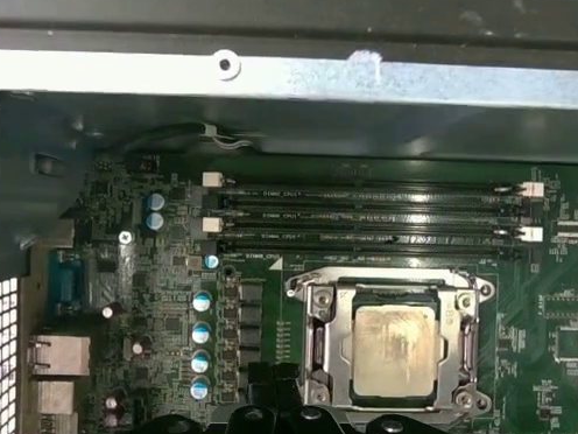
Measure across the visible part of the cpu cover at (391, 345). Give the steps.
Physical size: about 8.3 cm
Edge pixels: (304, 343), (476, 347)
Size in the image = sqrt((476 - 304)^2 + (347 - 343)^2) = 172 px
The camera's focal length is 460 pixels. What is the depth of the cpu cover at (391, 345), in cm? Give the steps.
Distance = focal length * physical size / size in the image = 460 * 8.3 / 172 = 22.2 cm
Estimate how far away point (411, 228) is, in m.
0.22
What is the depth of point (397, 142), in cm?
19.0
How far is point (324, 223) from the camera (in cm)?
22.3
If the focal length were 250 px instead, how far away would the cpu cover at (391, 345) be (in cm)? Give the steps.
Distance = focal length * physical size / size in the image = 250 * 8.3 / 172 = 12.1 cm
